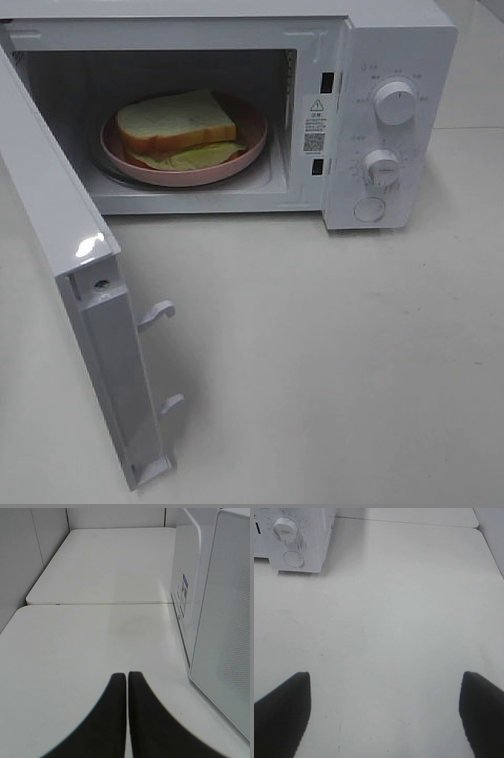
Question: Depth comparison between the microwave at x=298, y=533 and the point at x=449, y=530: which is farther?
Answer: the point at x=449, y=530

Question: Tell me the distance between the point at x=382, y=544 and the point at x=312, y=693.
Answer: 38.7 centimetres

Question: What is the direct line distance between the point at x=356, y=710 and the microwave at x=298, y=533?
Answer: 30.3 centimetres

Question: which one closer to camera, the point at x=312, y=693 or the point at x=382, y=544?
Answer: the point at x=312, y=693

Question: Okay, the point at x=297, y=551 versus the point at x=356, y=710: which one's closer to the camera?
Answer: the point at x=356, y=710

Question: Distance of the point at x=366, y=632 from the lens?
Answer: 44.5 centimetres

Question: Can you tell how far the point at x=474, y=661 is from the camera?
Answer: 42.3 centimetres

